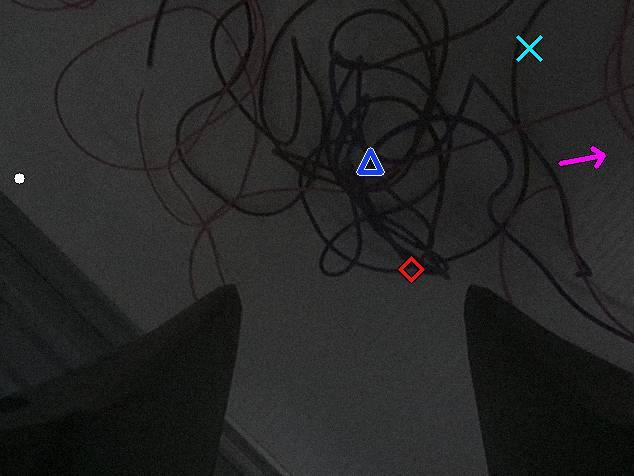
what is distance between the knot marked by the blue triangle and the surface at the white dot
They're about 7.5 inches apart.
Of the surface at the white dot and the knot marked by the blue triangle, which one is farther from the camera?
The surface at the white dot is farther.
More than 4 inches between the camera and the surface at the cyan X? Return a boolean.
true
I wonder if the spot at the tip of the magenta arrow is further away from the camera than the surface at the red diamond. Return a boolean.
false
